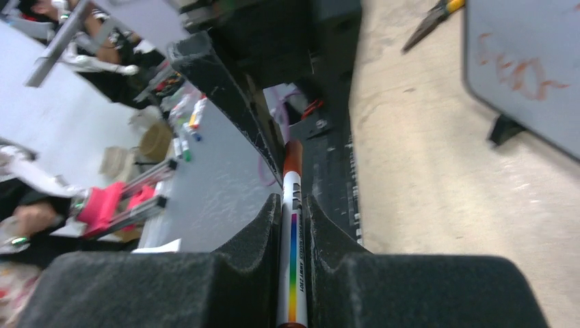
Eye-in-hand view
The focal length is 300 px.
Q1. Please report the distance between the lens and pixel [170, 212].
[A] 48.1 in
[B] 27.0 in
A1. B

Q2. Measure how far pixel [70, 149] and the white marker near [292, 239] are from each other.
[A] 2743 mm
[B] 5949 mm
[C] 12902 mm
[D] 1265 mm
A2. A

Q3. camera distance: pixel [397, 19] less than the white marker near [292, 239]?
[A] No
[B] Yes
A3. A

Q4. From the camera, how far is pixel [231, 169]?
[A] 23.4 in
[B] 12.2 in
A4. A

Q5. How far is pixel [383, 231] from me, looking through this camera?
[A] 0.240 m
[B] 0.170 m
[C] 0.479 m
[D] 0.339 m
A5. D

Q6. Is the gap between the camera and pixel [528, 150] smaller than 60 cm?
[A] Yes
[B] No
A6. A

